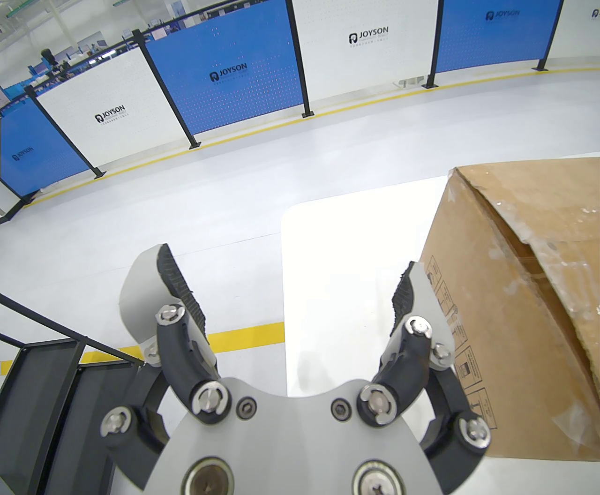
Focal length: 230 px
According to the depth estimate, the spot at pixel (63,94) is 2.09 m from the camera.
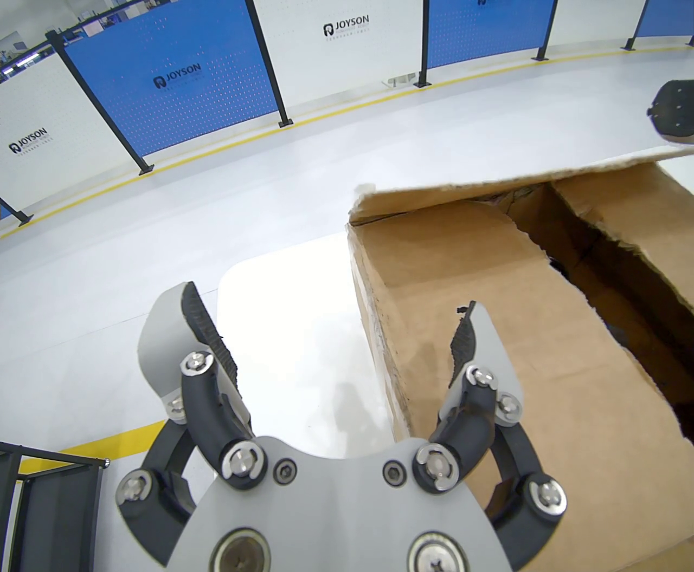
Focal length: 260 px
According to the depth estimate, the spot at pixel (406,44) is 2.22 m from the camera.
